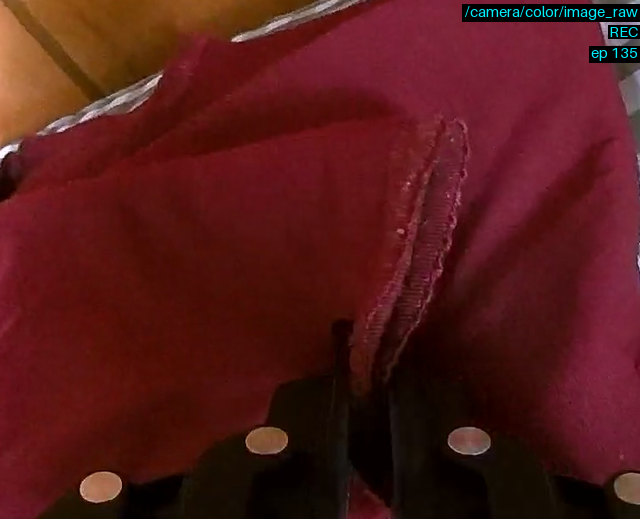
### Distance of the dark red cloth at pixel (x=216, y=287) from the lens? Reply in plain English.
Roughly 14.5 centimeters from the viewpoint.

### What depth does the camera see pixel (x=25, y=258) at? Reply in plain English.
Pixel (x=25, y=258) sits about 17.7 centimeters away.

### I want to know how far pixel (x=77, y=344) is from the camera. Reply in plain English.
About 15.5 centimeters from the camera.

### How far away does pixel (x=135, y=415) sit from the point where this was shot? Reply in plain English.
Approximately 13.8 centimeters.

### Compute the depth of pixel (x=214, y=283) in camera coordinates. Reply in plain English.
14.5 centimeters or so.

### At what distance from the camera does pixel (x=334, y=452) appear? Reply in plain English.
Its depth is about 8.2 centimeters.

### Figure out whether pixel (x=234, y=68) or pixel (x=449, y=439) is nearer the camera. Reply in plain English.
It's pixel (x=449, y=439).

